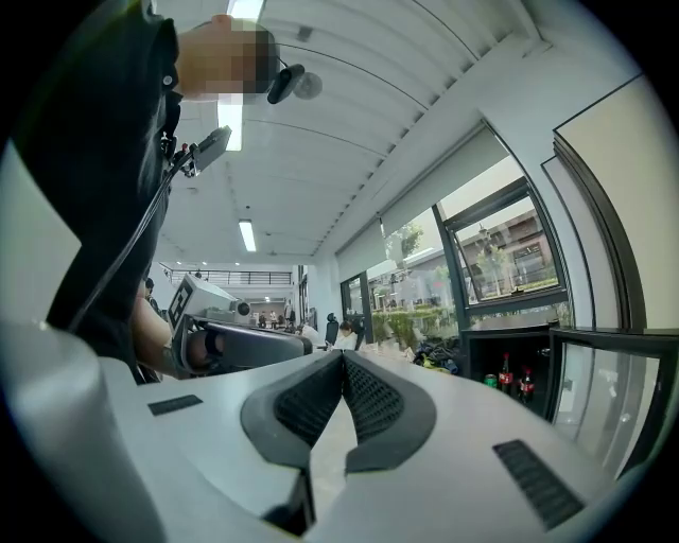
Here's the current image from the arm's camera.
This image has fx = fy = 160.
the surface at [429, 189] ↔ the surface at [365, 320] distance ... 2.21 m.
the surface at [396, 189] ↔ the surface at [383, 147] distance ... 0.53 m.
the surface at [373, 268] ↔ the surface at [208, 259] distance ... 4.07 m.
nearest to cam (the surface at [429, 189]|the surface at [253, 221]) ... The surface at [429, 189].
estimated depth of the surface at [208, 259] ... 3.44 m.
